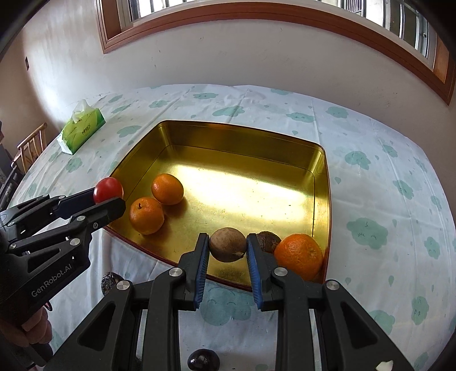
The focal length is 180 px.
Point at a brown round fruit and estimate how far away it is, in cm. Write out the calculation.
Location: (227, 242)
Edge pixels: (228, 227), (228, 262)
Apparent size = 262 − 227 = 35 px
Actual size ≈ 2.3 cm
Distance = focal length × actual size / apparent size = 180 × 2.3 / 35 = 11.8 cm
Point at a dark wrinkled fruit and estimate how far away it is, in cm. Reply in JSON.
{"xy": [110, 280], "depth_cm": 12.9}
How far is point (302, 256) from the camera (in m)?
0.117
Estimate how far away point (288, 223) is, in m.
0.186
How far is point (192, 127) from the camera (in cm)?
23.8
